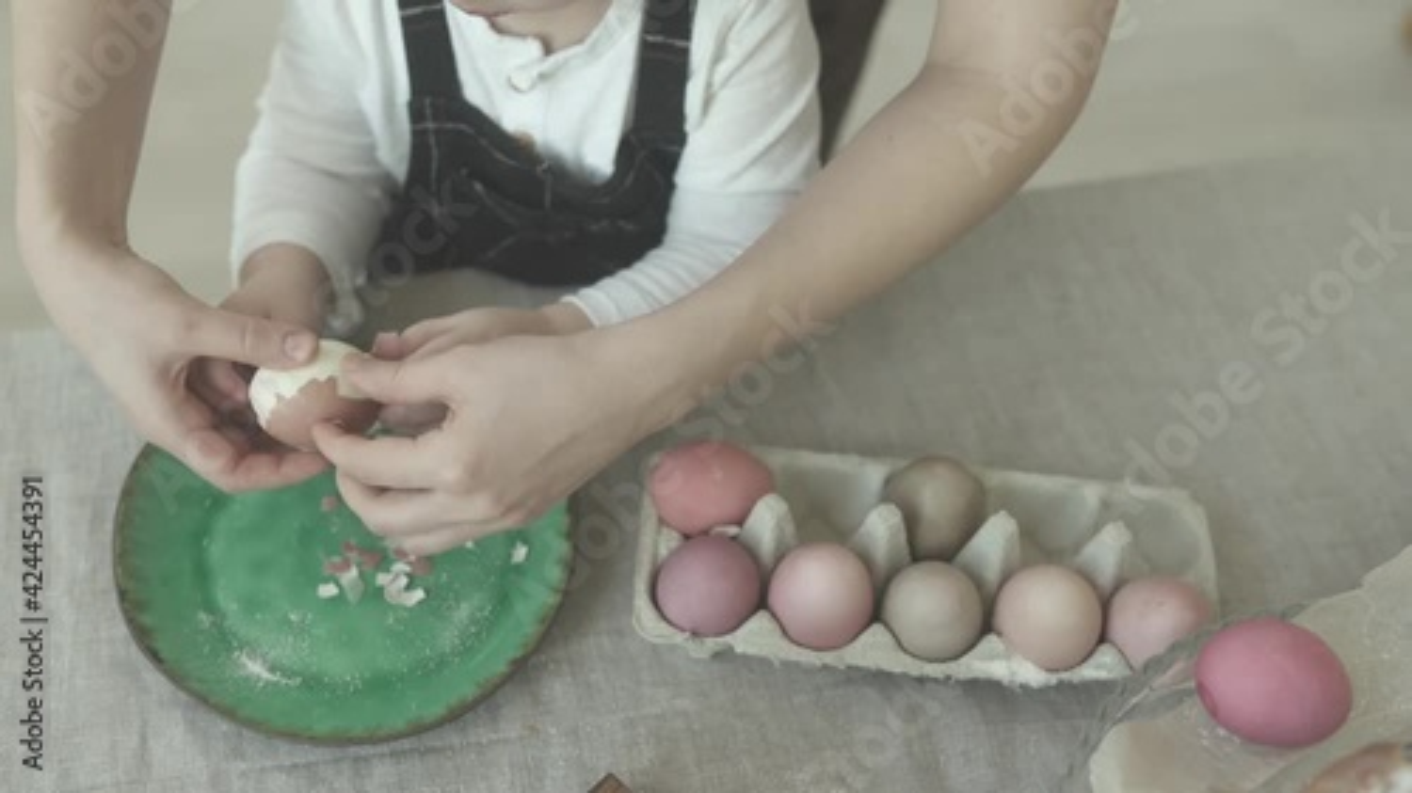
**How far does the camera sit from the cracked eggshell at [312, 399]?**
38.3 in

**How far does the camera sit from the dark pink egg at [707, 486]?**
39.4 in

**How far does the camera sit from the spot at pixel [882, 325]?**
44.7 in

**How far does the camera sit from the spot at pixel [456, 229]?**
46.2 in

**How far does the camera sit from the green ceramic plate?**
38.9 in

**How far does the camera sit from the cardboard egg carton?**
39.3 in

